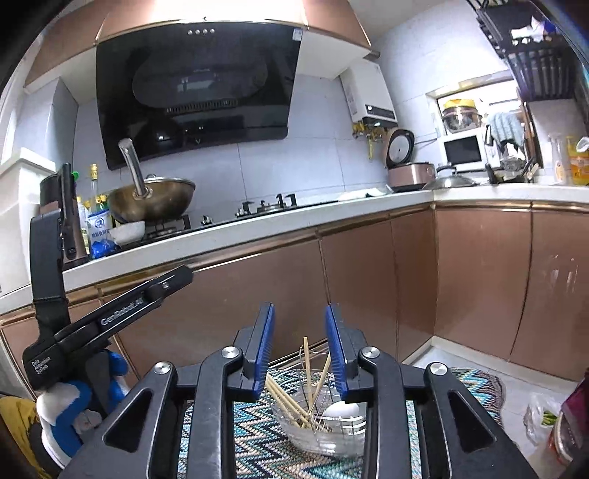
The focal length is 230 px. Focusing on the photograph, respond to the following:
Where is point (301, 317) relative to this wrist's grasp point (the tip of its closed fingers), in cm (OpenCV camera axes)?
(0.2, 14.3, 46.0)

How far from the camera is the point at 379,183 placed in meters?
1.422

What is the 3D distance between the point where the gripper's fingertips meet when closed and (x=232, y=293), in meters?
0.405

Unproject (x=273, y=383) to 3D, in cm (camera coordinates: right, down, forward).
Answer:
(-3.6, 17.8, 26.5)

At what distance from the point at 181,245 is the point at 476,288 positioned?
103.3cm

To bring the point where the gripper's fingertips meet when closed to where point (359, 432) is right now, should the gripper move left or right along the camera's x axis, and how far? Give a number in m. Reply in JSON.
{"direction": "right", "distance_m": 0.070}

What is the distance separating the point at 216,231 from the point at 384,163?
4.232 ft

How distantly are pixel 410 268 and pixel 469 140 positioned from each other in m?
0.931

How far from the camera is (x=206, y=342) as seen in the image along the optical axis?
47.7 centimetres

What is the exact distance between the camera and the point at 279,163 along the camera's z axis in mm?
1107

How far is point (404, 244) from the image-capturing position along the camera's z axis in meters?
0.759

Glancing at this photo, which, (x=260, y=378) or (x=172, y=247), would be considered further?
(x=172, y=247)

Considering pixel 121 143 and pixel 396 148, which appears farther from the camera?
pixel 396 148

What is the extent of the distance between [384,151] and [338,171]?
0.355m

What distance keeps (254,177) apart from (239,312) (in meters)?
0.747

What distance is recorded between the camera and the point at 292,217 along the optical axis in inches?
21.27

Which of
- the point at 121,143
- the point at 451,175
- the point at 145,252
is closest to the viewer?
the point at 121,143

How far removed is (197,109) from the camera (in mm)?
703

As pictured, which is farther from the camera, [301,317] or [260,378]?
[301,317]

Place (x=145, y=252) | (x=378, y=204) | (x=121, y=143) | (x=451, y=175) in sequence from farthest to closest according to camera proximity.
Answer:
1. (x=451, y=175)
2. (x=378, y=204)
3. (x=145, y=252)
4. (x=121, y=143)

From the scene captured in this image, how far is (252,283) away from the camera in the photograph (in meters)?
0.519

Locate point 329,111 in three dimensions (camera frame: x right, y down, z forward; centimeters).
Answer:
(18.0, -85.9, 121.0)

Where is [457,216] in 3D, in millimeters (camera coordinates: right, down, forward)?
(635, -136, 748)

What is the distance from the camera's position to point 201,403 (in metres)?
0.053

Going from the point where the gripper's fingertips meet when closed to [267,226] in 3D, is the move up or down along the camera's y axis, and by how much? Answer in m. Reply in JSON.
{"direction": "up", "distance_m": 0.093}

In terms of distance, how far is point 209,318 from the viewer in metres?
0.477

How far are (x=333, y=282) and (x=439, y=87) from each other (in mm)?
1475
